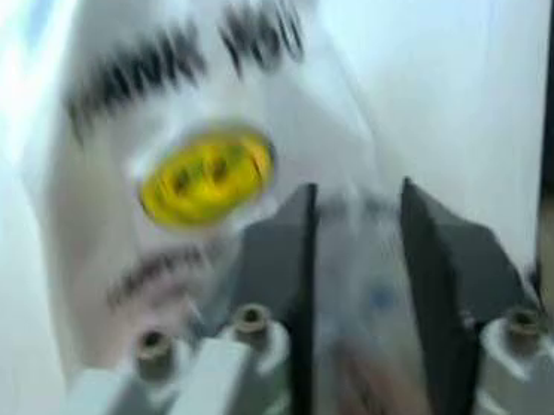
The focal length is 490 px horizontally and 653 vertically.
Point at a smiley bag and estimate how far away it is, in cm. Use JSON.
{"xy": [200, 98], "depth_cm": 42.4}
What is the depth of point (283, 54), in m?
0.414
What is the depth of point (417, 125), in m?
0.580
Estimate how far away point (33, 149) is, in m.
0.328
